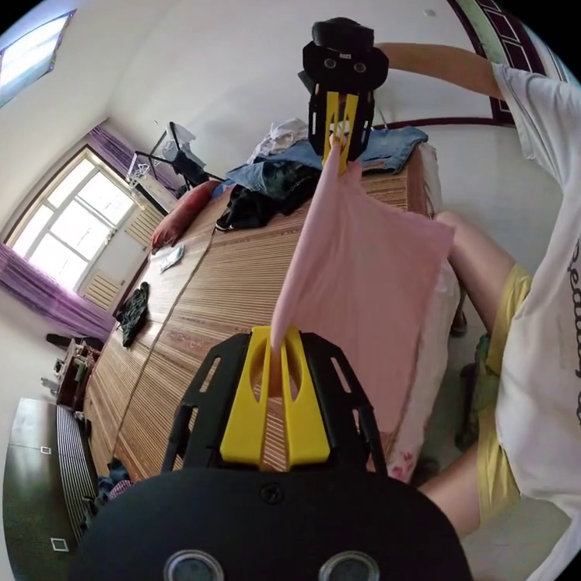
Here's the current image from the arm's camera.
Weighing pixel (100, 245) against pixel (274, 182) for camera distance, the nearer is pixel (274, 182).
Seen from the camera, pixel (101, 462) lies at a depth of 0.84 m.
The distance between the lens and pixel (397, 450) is 0.43 m.
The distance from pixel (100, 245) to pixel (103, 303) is 1.33 m.
